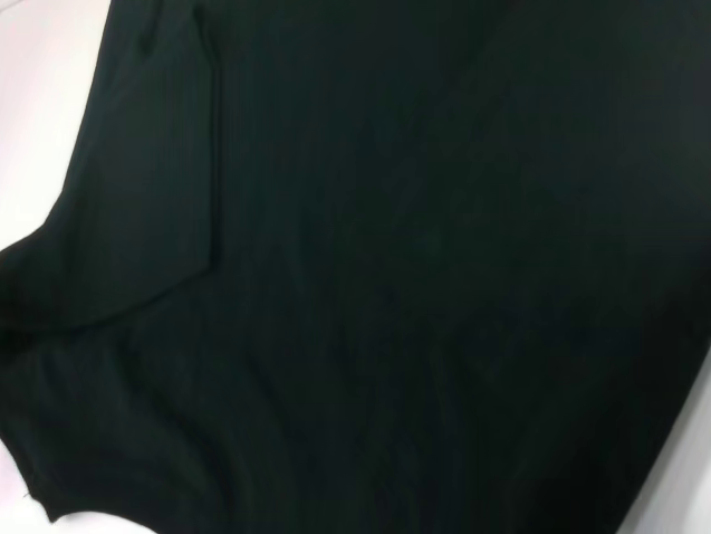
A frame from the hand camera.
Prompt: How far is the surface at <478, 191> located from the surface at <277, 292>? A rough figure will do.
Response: 11 centimetres

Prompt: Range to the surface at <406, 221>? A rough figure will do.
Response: 27 centimetres

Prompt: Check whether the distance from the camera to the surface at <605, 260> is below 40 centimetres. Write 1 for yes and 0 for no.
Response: 1

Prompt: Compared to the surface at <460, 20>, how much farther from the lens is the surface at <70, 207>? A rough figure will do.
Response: 16 centimetres

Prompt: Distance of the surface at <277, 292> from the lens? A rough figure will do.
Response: 31 centimetres

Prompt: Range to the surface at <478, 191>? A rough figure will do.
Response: 26 centimetres

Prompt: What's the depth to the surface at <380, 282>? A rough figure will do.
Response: 27 centimetres

